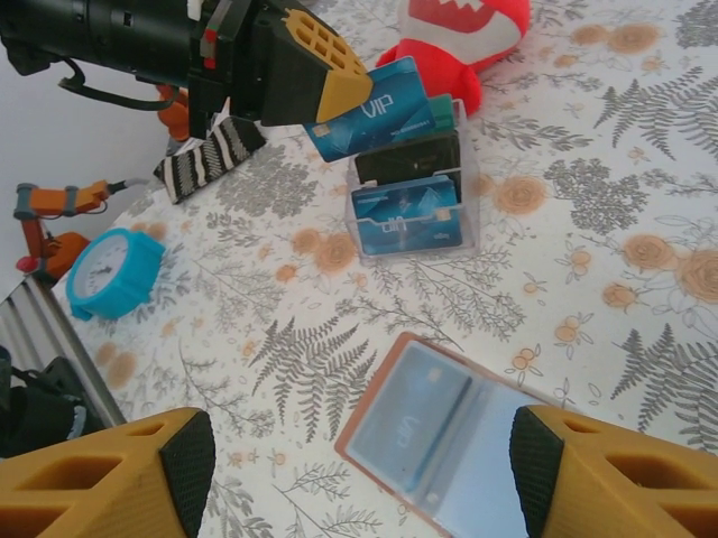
closest to fingertips between the red plush toy at (466,27) and the blue card at (387,107) ... the blue card
